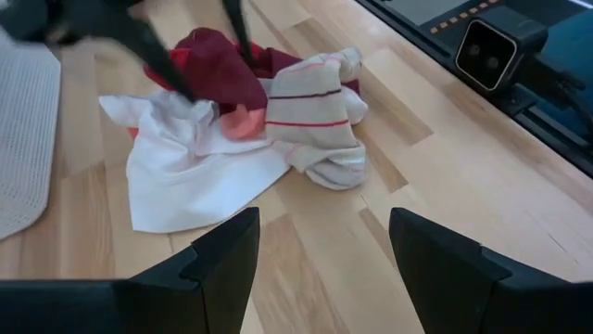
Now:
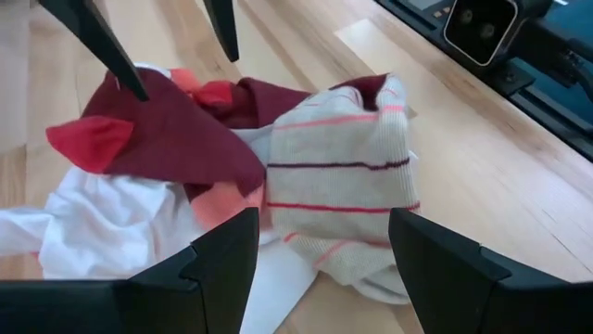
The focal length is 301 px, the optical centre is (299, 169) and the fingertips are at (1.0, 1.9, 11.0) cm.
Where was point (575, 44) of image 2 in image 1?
[567, 75]
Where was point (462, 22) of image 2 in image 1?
[471, 55]
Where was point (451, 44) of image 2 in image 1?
[462, 71]
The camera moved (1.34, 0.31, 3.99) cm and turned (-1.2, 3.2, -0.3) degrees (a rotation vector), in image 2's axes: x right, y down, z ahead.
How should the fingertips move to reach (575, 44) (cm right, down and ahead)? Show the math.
Match in image 1: (567, 75)
Lens distortion: small
Without the rotation = (567, 75) rotated by (1.2, -3.2, 0.3) degrees = (540, 74)
Shift in x = 540 - 575 = -35 px
Pixels from centre = 540 - 299 = 241 px
Depth = (focal length * move right - pixels from centre * move ahead) / shift = (301 * 1.34 - 241 * 3.99) / (-35) = (403.34 - 961.59) / (-35) = -558.25 / (-35) = 15.9 cm
Right of the camera ~ 14.8 cm
Down from the camera ~ -6.7 cm
Offset = (right, down, depth) - fingertips = (14.8, -6.7, 15.9) - (1.0, 1.9, 11.0) = (13.8, -8.6, 4.9) cm
Between the fingers? no
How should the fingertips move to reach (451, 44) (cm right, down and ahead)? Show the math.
Match in image 1: (462, 71)
Lens distortion: small
Without the rotation = (462, 71) rotated by (1.2, -3.2, 0.3) degrees = (442, 68)
Shift in y = 68 - 44 = 24 px
Pixels from centre = 68 - 169 = -101 px
Depth = (focal length * move down - pixels from centre * move ahead) / shift = (301 * 0.31 - (-101) * 3.99) / 24 = (93.31 - (-402.99)) / 24 = 496.3 / 24 = 20.7 cm
Right of the camera ~ 10.6 cm
Down from the camera ~ -8.7 cm
Offset = (right, down, depth) - fingertips = (10.6, -8.7, 20.7) - (1.0, 1.9, 11.0) = (9.6, -10.6, 9.7) cm
Between the fingers? no
